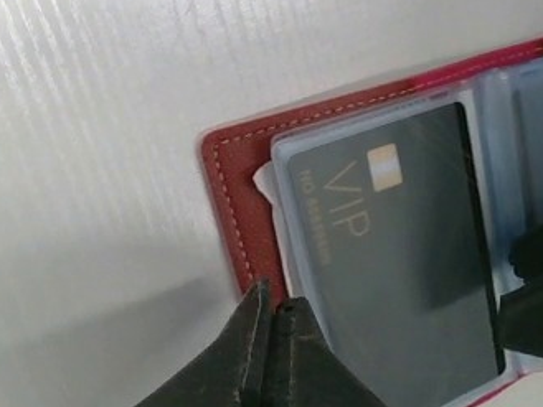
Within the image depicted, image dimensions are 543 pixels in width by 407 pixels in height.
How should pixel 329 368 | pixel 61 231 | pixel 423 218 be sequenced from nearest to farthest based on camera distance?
pixel 329 368 < pixel 61 231 < pixel 423 218

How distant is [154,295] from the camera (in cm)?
16.1

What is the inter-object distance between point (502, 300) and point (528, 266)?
26 millimetres

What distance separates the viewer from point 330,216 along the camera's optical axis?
164mm

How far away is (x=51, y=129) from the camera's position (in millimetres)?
147

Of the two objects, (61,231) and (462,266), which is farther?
(462,266)

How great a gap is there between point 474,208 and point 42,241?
11.2cm

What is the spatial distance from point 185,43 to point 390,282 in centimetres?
8.1

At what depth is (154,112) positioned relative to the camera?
0.154 metres

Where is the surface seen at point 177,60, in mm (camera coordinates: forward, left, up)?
(154, 22, 33)

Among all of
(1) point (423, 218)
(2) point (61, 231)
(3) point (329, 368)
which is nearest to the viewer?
(3) point (329, 368)

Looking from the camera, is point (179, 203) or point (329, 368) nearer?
point (329, 368)

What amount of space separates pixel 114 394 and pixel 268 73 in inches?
3.49

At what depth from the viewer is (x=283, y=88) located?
163 millimetres

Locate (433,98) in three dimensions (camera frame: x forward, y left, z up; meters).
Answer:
(0.172, -0.043, 0.028)

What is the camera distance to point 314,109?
0.166 meters

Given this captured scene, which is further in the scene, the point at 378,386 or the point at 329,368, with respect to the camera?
the point at 378,386

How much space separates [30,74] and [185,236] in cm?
5.0

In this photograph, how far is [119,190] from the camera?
6.08 inches

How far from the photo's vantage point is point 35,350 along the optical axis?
15.4cm

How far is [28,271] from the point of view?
0.495 feet

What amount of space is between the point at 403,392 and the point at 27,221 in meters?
0.110

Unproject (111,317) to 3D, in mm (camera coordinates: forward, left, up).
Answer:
(159, 39, -28)
